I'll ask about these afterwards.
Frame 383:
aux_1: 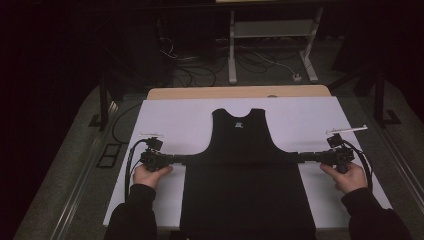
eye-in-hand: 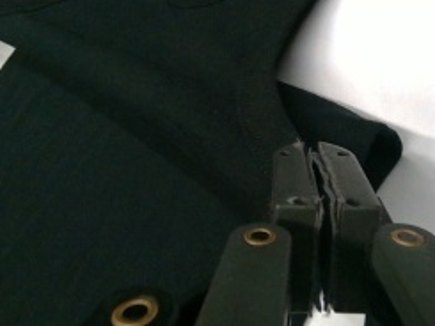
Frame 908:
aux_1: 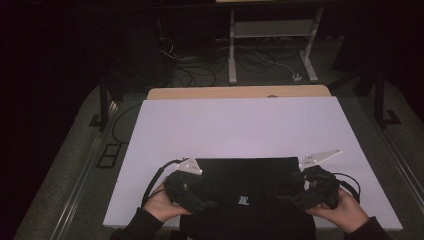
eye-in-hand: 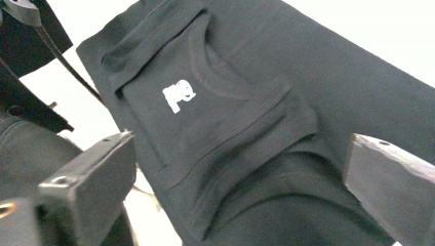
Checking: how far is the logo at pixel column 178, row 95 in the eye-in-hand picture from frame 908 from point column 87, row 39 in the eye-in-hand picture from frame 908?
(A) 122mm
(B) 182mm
B
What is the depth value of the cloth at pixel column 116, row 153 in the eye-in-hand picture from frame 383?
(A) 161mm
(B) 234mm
B
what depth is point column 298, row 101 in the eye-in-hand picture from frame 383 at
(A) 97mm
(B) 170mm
B
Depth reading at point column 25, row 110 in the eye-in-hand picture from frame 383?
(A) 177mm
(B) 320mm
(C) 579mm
B
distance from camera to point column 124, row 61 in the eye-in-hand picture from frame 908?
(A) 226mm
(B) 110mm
A
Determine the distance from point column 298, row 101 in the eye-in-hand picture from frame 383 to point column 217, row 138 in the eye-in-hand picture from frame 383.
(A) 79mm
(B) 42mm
B
